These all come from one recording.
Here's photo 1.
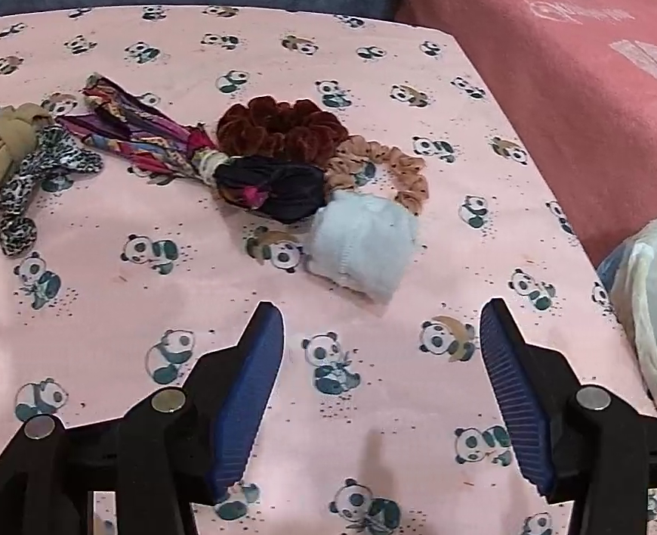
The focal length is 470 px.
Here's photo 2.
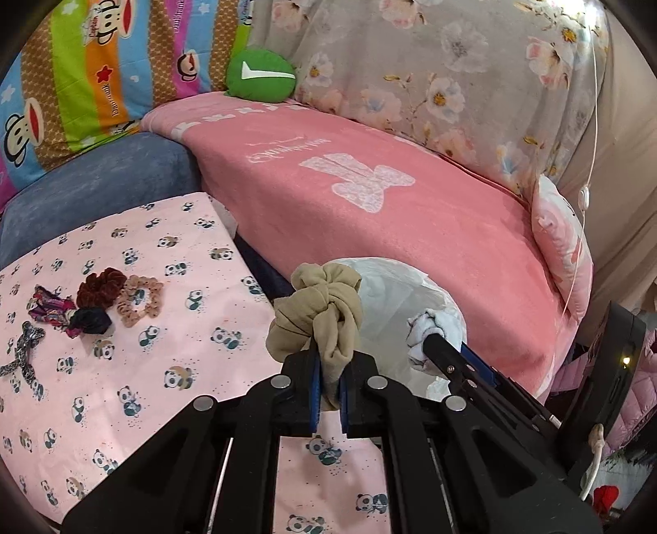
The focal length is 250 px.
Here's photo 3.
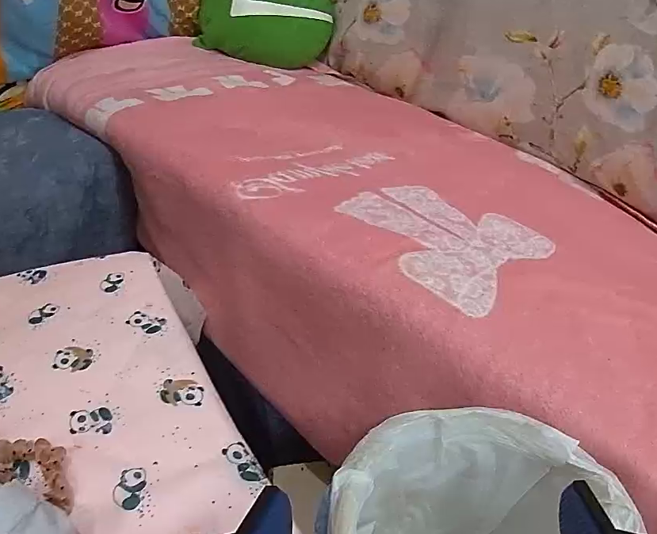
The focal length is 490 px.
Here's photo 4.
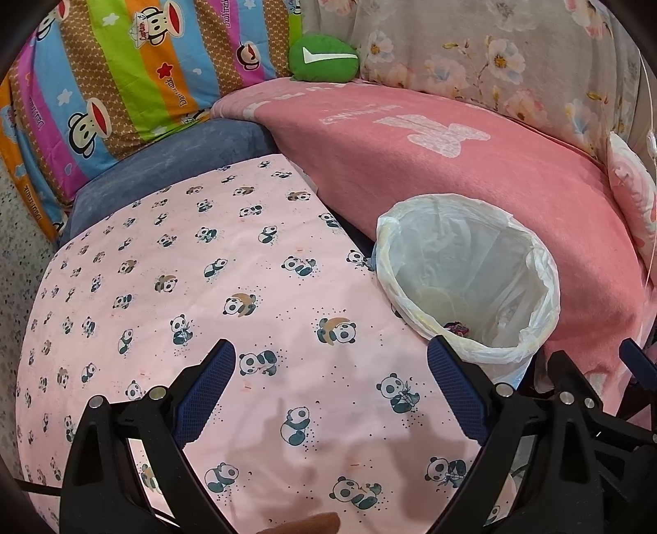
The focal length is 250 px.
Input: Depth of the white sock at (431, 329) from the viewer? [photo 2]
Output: Looks like 189 millimetres.
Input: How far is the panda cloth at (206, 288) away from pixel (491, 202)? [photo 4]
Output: About 419 millimetres.
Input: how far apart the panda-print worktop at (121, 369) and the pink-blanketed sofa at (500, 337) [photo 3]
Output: Close to 339 millimetres.
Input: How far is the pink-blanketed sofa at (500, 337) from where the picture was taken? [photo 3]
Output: That's 432 millimetres.
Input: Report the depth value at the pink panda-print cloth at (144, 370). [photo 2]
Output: 213 millimetres from the camera.
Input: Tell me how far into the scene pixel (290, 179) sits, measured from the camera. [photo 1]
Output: Approximately 261 millimetres.
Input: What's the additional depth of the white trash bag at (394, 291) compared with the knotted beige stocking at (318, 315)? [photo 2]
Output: 321 millimetres, approximately.
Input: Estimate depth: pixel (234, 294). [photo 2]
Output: It's 320 millimetres away.
